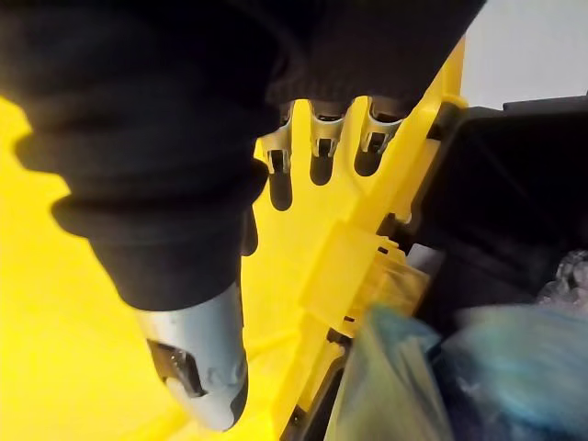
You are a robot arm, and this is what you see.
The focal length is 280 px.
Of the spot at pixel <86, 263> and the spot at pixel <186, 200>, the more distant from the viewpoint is the spot at pixel <86, 263>.
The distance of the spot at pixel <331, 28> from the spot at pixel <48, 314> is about 0.227m.
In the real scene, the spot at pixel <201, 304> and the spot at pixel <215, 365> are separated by 0.020m, point to point.
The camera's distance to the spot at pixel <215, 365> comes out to 0.072m.
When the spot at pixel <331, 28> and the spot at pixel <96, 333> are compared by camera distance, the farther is the spot at pixel <96, 333>.
